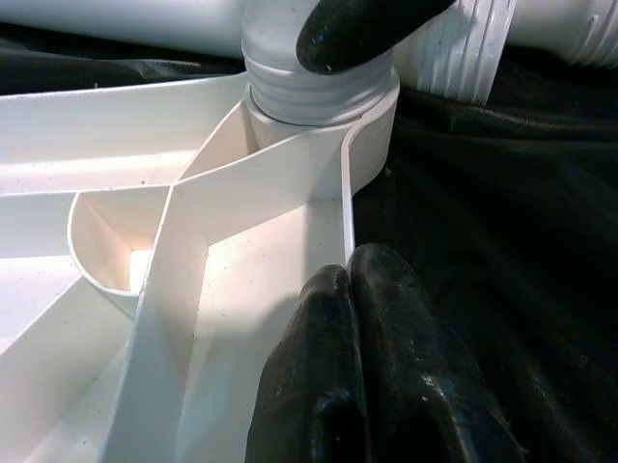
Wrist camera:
Between point (22,294) and point (170,270), the nearer to the camera turns out to be point (170,270).
Looking at point (250,432) and point (50,392), the one further back is point (50,392).
Of point (37,256) and point (334,103), nearest the camera position is point (334,103).
From where the picture was taken, point (385,289) is about 7.1 centimetres away.
The distance from point (50,392) to point (334,103) is 13.3 centimetres.
The 3D distance between point (37,256) and point (385,289) comes to 18.2 centimetres.
Going straight from point (250,432) to point (22,294) covers 15.9 centimetres.
